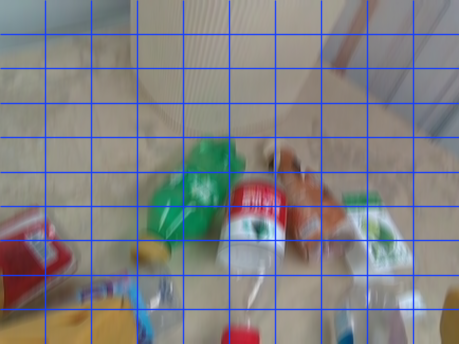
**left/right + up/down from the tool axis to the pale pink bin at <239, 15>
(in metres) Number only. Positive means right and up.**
[-0.04, 0.02]

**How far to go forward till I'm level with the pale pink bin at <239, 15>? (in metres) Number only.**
0.35

